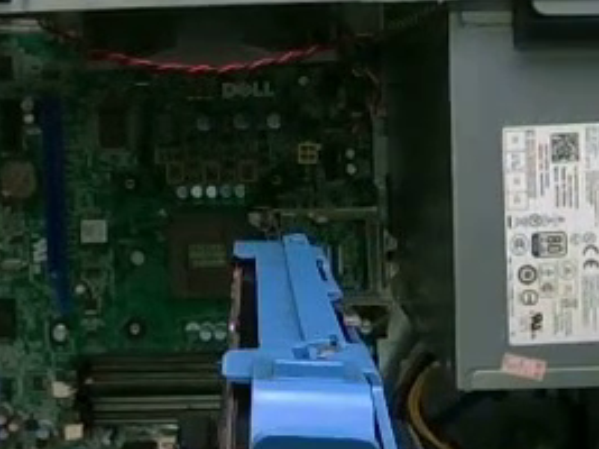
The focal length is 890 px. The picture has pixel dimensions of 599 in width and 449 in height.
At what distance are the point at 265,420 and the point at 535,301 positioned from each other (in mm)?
218

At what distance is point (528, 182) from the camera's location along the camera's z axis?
318 millimetres

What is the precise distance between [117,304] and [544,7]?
0.266m

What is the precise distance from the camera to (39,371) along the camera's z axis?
0.464 meters

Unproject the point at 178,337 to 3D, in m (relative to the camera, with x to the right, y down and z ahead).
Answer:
(-0.063, 0.058, 0.466)

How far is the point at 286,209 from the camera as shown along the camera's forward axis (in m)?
0.450

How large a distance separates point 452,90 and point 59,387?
25.5cm

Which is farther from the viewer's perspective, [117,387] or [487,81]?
[117,387]

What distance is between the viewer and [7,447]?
46.9 centimetres

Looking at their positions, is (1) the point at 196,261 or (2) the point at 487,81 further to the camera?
(1) the point at 196,261

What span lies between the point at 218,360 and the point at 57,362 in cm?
8.4

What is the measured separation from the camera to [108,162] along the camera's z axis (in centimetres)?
44.9

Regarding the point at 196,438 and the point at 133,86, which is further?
the point at 133,86

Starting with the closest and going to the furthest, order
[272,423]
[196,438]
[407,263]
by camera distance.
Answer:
[272,423] → [196,438] → [407,263]

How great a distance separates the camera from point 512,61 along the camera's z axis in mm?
311

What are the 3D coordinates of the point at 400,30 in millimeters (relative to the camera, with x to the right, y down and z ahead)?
(46, -90, 406)

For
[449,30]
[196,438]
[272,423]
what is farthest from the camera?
[449,30]

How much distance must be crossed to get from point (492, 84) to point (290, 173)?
161 millimetres

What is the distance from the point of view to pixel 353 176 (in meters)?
0.454

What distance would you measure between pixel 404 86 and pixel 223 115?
0.326 ft

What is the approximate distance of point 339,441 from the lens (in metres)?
0.122

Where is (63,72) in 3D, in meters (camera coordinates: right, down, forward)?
(-0.120, -0.077, 0.441)

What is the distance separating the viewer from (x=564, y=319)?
326 mm
